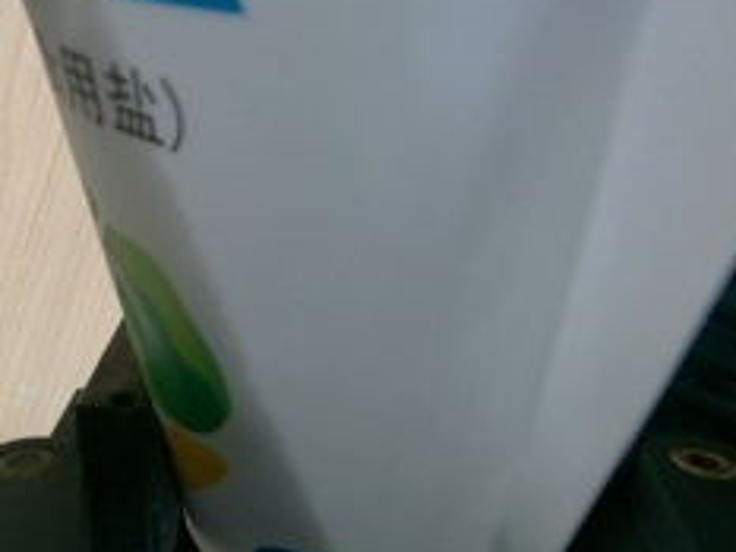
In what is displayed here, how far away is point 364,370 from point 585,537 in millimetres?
36

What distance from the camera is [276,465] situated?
0.071 m

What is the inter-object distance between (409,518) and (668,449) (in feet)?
0.092

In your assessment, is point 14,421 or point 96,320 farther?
point 96,320

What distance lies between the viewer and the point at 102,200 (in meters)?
0.060

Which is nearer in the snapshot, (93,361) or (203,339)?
(203,339)

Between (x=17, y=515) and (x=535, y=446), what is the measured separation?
1.95 inches

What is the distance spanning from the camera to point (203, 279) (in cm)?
6.1

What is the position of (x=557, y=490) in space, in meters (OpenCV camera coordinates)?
(0.019, 0.021, 0.071)

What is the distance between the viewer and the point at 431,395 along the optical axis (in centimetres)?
6.4

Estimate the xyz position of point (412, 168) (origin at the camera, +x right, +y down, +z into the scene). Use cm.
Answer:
(0.3, -0.8, 5.2)

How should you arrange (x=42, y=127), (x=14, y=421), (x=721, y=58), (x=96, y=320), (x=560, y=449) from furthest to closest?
(x=96, y=320)
(x=14, y=421)
(x=42, y=127)
(x=560, y=449)
(x=721, y=58)

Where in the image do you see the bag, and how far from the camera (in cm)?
(418, 244), 5.6 cm

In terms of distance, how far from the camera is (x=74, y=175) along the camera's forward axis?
27.9cm

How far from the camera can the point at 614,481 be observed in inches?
3.06

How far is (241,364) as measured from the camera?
0.213 ft

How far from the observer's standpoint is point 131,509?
75 mm

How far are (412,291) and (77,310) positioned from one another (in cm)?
30.9
